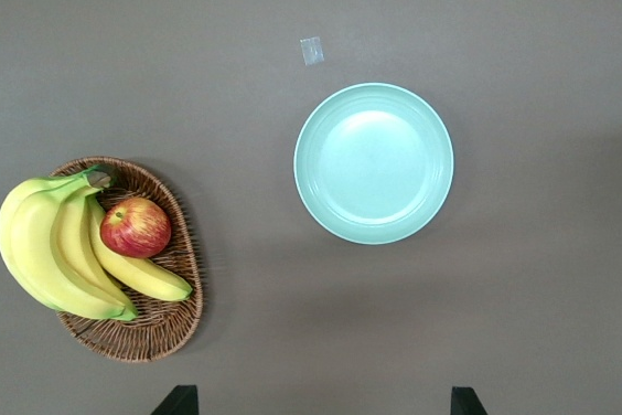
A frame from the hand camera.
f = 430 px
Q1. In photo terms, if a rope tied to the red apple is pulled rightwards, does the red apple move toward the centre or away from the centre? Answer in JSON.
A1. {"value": "toward the centre"}

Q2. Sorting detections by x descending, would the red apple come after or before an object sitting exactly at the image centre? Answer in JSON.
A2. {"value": "after"}

